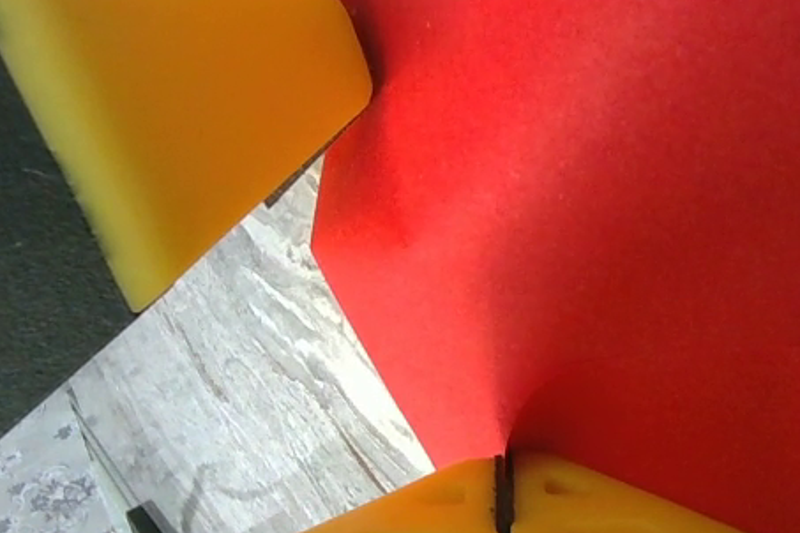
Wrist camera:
The straight-line distance between the gripper tips and the red paper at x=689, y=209 is 2.1 inches.
